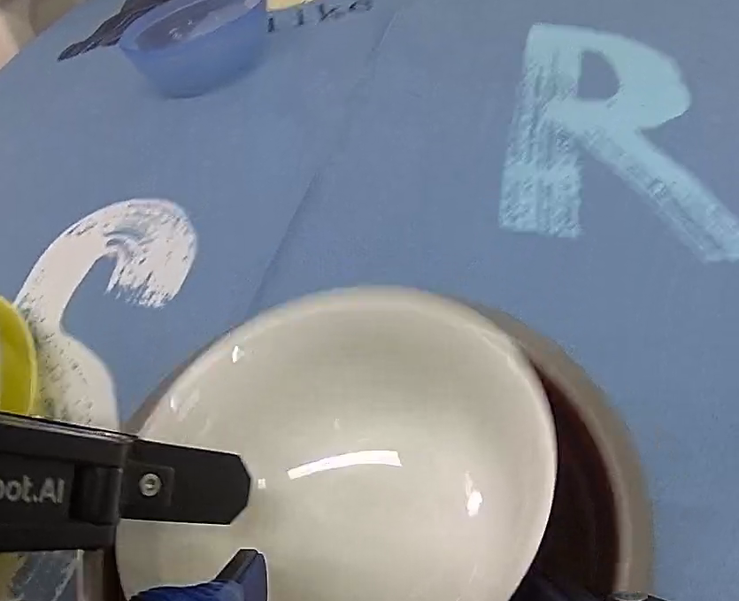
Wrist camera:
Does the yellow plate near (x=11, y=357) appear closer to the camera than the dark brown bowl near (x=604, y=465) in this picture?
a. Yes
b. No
b

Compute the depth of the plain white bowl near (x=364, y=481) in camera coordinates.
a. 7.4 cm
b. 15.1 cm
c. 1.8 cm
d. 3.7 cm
b

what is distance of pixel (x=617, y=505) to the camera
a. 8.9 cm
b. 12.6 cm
b

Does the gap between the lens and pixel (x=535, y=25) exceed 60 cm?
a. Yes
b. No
b

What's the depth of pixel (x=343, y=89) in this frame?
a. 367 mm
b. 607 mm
a

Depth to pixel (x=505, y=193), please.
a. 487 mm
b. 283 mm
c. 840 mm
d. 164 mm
b

